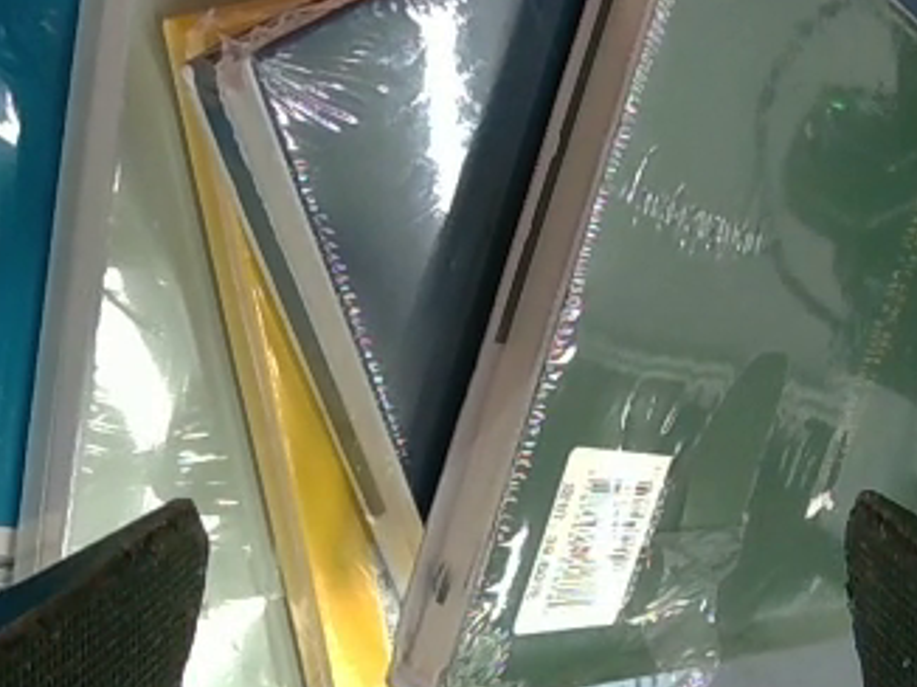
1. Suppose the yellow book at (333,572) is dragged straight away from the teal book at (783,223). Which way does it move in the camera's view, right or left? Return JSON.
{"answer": "left"}
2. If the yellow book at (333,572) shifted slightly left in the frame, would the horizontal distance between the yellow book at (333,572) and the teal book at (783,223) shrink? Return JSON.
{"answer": "no"}
